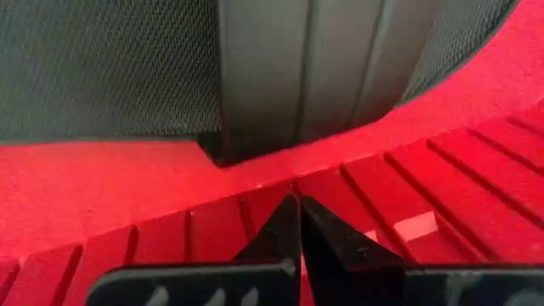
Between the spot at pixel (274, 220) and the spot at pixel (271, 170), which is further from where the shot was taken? the spot at pixel (271, 170)
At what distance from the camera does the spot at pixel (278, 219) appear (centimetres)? approximately 8.1 centimeters
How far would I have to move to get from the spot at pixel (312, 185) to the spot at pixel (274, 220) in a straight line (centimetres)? approximately 9.4 centimeters
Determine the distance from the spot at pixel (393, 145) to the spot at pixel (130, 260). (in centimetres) approximately 17.5 centimeters
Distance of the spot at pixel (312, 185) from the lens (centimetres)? approximately 17.1 centimeters
